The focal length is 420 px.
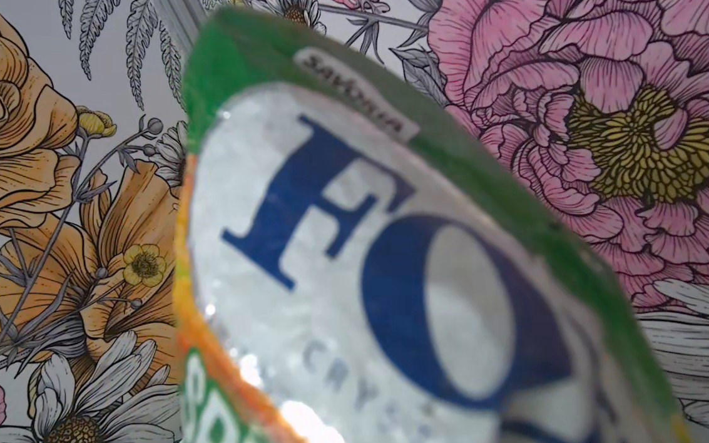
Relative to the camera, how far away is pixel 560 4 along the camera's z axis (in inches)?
11.97

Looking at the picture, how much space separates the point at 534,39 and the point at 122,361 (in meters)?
0.597

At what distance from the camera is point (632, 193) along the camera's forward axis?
35.4cm

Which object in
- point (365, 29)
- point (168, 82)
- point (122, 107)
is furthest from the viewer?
point (168, 82)

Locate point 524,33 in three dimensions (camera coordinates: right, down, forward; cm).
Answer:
(12.5, -13.0, 32.9)

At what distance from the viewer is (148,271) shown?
1.862 feet

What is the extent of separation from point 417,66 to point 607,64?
0.153 m

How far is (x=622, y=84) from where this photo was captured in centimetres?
31.1

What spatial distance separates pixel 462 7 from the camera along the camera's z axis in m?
0.344

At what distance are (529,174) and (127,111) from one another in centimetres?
47.2

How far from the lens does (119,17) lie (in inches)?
19.38

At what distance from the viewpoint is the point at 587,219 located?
0.394 metres

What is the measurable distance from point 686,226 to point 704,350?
13.4 cm

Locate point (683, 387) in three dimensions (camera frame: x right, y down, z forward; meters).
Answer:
(0.327, 0.156, 0.446)

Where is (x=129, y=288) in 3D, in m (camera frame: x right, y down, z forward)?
(-0.311, 0.087, 0.550)

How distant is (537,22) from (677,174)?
0.144 m

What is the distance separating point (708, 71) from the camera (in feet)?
0.918

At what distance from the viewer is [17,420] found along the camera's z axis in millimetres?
472

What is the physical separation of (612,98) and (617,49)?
33 mm

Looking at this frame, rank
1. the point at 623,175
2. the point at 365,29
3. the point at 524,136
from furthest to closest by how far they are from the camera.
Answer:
the point at 365,29 > the point at 524,136 > the point at 623,175

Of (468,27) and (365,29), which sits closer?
(468,27)

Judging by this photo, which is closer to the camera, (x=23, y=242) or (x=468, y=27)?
(x=468, y=27)

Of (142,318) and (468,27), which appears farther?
(142,318)
